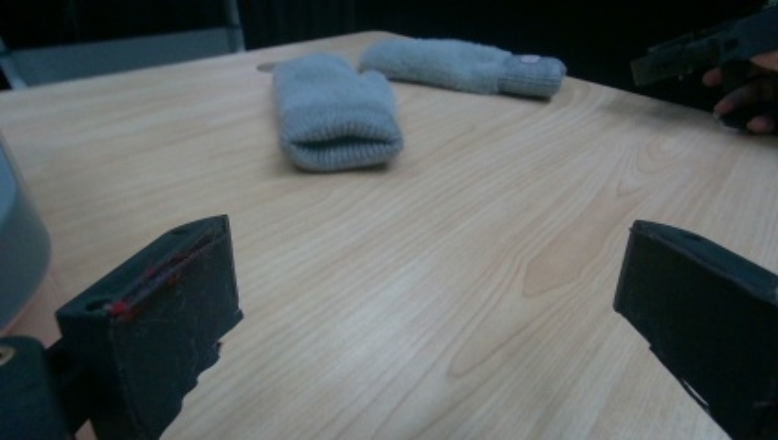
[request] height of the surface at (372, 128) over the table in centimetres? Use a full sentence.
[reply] Relative to the table, the height of the surface at (372, 128) is 3.2 cm.
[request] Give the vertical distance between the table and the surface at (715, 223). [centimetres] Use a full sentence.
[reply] The surface at (715, 223) is 0.0 cm above the table.
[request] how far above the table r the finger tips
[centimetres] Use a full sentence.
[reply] To bring its tips level with the table, the hand must descend 6.3 cm.
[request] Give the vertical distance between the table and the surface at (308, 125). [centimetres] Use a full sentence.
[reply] Relative to the table, the height of the surface at (308, 125) is 3.2 cm.
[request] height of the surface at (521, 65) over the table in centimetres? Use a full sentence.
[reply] The surface at (521, 65) is 3.3 cm above the table.
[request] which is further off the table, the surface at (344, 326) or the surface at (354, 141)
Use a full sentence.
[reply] The one that's higher is the surface at (354, 141).
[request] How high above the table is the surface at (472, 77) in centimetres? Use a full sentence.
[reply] Relative to the table, the height of the surface at (472, 77) is 1.7 cm.
